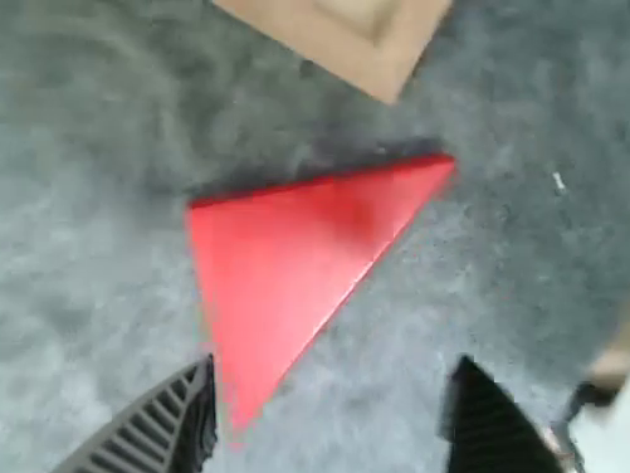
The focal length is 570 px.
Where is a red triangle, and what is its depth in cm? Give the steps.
Position in the image: (282, 252)
Endpoints: (227, 199), (346, 296)
Apparent size = √((346 − 227)² + (296 − 199)²) = 154 px
Actual size ≈ 4.0 cm
Distance = focal length × actual size / apparent size = 570 × 4.0 / 154 = 14.8 cm
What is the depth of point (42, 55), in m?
0.133
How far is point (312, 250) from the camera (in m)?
0.146
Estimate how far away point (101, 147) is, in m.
0.141
